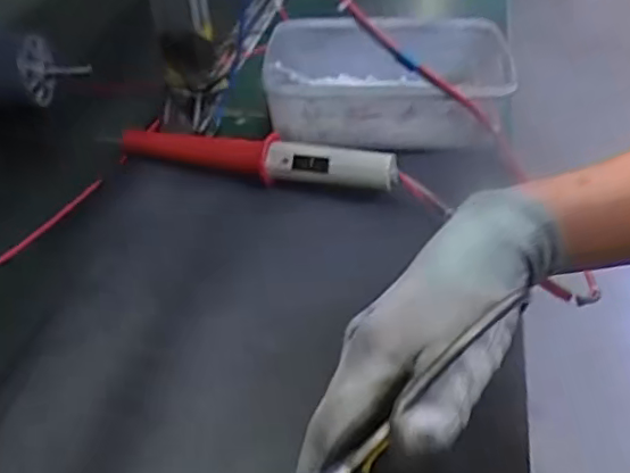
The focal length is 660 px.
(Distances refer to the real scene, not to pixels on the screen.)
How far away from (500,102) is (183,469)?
378mm

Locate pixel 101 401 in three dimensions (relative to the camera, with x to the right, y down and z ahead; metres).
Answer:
(-0.132, 0.102, 0.408)

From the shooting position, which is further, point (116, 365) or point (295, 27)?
point (295, 27)

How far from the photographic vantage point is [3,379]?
423 mm

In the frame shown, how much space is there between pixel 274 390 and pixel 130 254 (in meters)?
0.18

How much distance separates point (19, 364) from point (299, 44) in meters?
0.44

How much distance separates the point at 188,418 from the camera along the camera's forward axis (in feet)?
1.31

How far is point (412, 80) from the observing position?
54.5 cm

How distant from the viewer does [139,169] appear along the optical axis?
2.004ft

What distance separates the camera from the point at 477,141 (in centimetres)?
57.2

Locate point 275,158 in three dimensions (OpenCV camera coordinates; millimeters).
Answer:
(-33, -65, 551)

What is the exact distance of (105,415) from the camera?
40.1 centimetres

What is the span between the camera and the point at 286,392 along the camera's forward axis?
41.2 cm

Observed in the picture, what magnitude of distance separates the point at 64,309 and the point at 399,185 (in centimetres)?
26.8

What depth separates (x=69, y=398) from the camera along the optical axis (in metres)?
0.41

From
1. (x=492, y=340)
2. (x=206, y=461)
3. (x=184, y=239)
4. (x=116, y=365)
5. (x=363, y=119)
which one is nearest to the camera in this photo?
(x=492, y=340)

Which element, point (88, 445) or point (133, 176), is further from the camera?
point (133, 176)

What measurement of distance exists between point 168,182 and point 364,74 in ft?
0.85

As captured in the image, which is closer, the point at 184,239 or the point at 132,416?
the point at 132,416

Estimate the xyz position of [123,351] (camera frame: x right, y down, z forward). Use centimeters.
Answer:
(-12.9, 7.8, 44.5)

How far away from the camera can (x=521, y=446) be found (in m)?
0.37

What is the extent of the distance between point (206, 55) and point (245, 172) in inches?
6.50

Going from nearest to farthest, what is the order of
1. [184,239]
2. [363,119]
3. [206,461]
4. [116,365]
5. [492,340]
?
[492,340]
[206,461]
[116,365]
[184,239]
[363,119]
